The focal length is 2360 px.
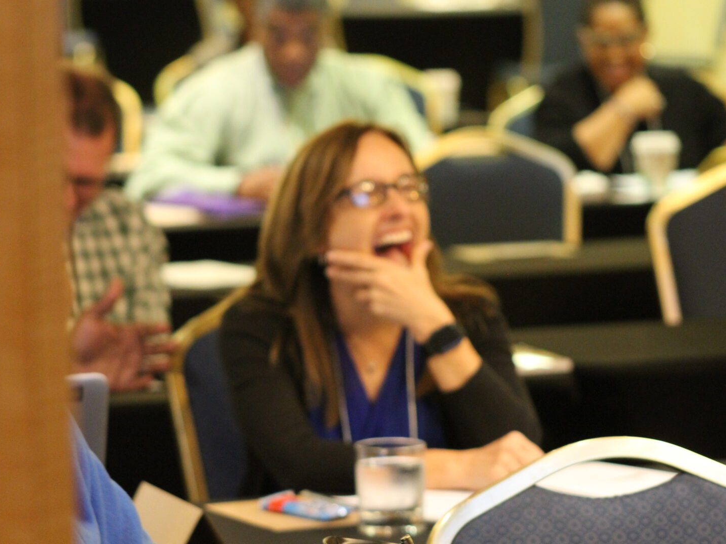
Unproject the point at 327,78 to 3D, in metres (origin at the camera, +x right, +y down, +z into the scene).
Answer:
(-0.13, -0.69, 8.41)

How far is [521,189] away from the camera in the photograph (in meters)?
7.01

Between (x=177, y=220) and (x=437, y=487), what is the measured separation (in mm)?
4131

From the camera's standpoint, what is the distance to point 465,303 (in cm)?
384

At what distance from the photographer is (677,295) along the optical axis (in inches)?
222

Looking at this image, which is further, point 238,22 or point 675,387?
point 238,22

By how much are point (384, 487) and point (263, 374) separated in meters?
0.81

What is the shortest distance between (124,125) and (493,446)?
6.64 metres

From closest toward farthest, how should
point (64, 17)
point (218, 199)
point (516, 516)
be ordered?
point (64, 17) → point (516, 516) → point (218, 199)

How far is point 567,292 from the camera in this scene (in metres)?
6.25

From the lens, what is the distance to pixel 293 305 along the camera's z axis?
12.3 feet

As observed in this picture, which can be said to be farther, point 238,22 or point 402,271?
point 238,22

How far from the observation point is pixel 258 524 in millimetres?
2809

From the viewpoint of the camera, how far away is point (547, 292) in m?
6.21

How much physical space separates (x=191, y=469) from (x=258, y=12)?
450 centimetres

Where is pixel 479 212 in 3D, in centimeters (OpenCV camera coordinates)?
(35, -18, 705)

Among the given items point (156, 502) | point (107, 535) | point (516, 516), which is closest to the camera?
point (516, 516)

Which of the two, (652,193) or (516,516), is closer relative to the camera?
(516,516)

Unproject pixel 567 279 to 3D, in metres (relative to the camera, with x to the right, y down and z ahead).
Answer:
(0.54, 0.02, 6.19)

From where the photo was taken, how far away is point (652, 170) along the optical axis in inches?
320

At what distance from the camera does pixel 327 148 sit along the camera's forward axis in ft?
12.2

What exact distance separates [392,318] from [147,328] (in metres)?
0.76

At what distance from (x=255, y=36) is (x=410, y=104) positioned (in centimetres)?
75
